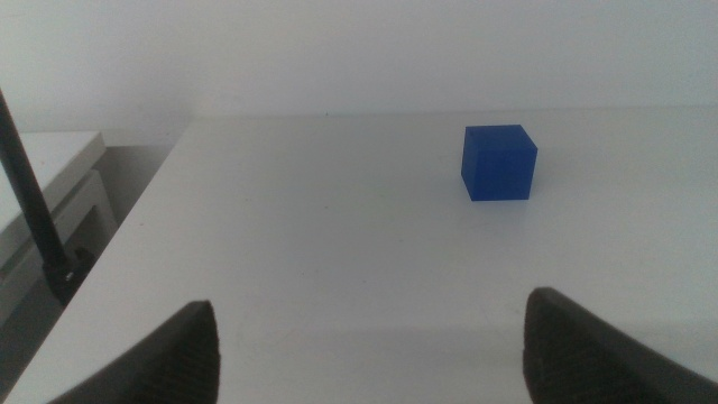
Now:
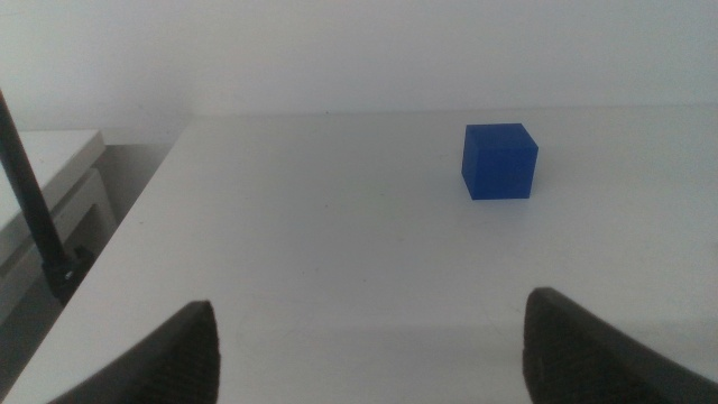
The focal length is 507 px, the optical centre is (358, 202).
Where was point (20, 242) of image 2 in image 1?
[21, 244]
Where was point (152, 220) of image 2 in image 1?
[152, 221]
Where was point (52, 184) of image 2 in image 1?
[52, 185]
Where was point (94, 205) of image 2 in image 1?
[95, 207]
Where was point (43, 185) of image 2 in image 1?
[43, 186]
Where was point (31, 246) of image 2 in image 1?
[32, 247]
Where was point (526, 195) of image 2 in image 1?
[526, 197]
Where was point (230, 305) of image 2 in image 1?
[230, 306]
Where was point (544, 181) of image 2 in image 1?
[544, 182]
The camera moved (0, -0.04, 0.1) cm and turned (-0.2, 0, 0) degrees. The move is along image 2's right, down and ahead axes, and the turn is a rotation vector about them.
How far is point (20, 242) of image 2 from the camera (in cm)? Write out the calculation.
Same point in image 1: (21, 244)
Lens distortion: small
With the camera's turn undone = (21, 244) rotated by (0.2, 0, 0) degrees = (21, 242)
Shift in x = 21 − 20 = 1 px, too small to triangulate
Estimated depth ≈ 46.1 cm
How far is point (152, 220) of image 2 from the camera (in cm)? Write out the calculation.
Same point in image 1: (152, 221)
Lens distortion: small
With the camera's turn undone = (152, 221) rotated by (0.2, 0, 0) degrees = (152, 219)
Shift in y = 219 − 220 = -1 px, too small to triangulate
Estimated depth ≈ 45.2 cm
